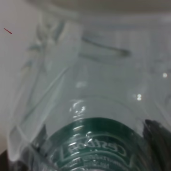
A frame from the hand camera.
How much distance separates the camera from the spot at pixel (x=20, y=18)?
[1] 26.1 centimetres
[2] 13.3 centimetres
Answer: [1] 26.1 centimetres
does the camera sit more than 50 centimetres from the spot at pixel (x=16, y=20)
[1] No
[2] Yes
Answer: [1] No
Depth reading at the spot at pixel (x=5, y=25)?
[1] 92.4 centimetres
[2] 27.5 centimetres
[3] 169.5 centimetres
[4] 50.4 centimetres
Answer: [2] 27.5 centimetres
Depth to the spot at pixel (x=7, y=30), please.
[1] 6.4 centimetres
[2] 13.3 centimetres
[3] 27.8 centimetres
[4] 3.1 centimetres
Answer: [3] 27.8 centimetres
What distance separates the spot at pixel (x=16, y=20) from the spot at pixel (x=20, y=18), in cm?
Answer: 0.8 centimetres.
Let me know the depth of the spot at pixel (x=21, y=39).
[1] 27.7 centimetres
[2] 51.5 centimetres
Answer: [1] 27.7 centimetres
